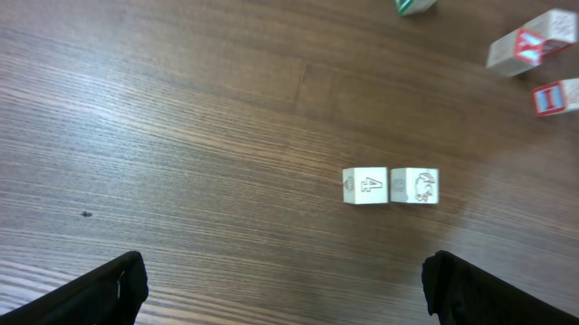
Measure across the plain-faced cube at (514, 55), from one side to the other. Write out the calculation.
True size ≈ 4.5 cm
Edge pixels: (512, 76), (518, 28)
Size in pixels = √((518 - 512)² + (76 - 28)²) = 48 px
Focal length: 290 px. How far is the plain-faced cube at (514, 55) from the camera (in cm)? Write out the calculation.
Depth = focal length · true size / size in pixels = 290 · 4.5 / 48 = 27.2 cm
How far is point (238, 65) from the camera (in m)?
0.26
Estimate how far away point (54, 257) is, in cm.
22.9
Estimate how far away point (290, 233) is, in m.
0.26
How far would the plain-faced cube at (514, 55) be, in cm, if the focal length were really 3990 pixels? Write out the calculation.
Depth = focal length · true size / size in pixels = 3990 · 4.5 / 48 = 374.1 cm
